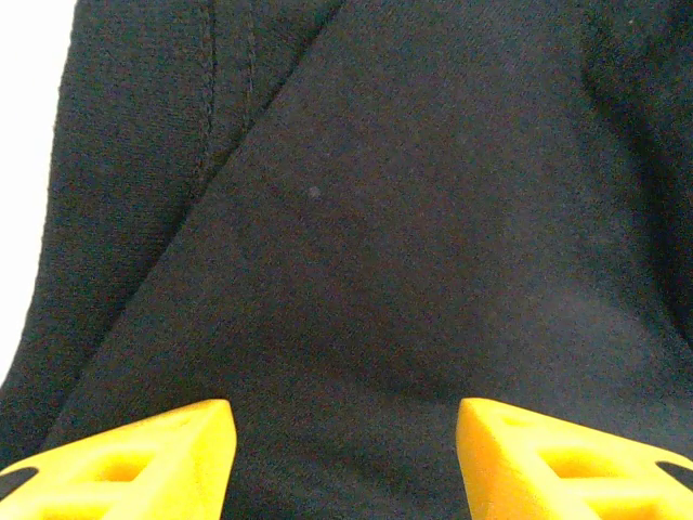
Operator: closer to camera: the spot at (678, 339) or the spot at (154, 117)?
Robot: The spot at (154, 117).
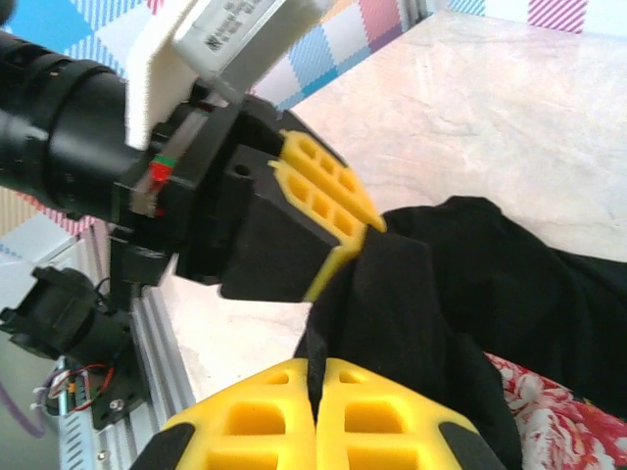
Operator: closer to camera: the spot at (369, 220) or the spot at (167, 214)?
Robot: The spot at (167, 214).
